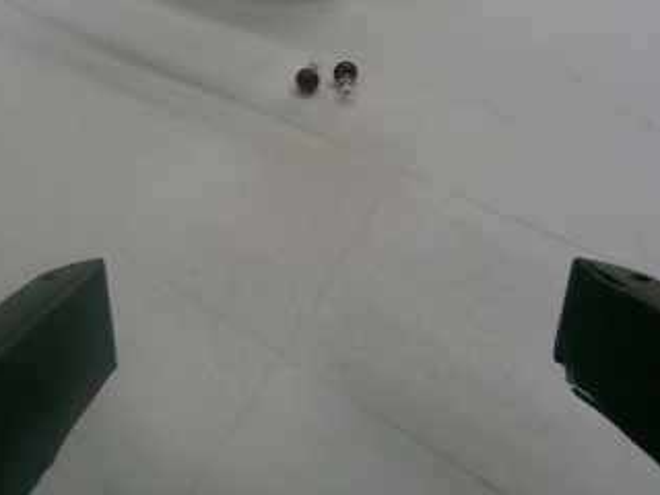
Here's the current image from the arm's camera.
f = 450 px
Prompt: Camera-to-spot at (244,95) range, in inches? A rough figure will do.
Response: 9 inches

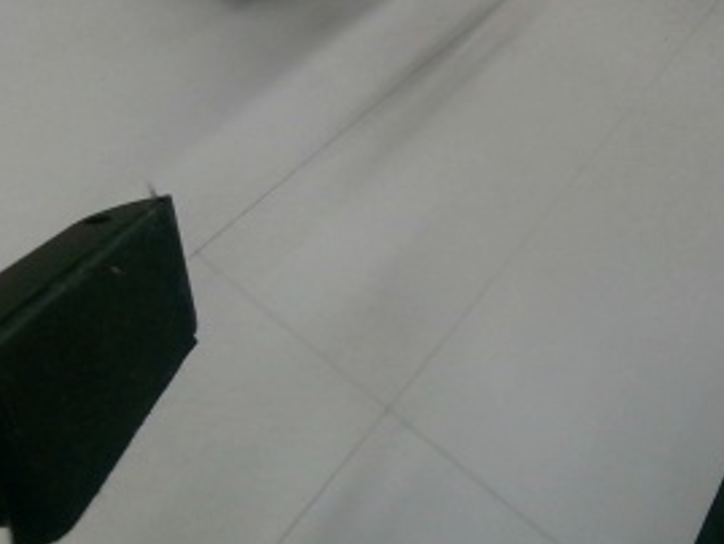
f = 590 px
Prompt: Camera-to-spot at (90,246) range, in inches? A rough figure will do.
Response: 3 inches

